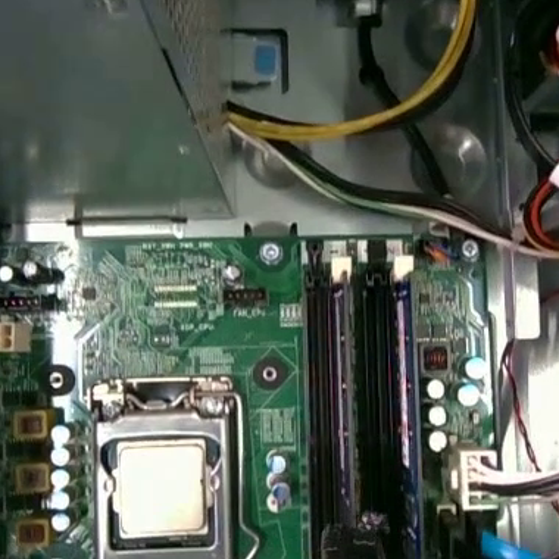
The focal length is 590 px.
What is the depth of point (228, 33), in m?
0.210
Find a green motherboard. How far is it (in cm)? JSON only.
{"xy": [25, 380], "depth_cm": 20.5}
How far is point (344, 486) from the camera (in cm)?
20.4
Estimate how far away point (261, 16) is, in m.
0.228
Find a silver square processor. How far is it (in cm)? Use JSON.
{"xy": [162, 475], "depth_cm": 20.0}
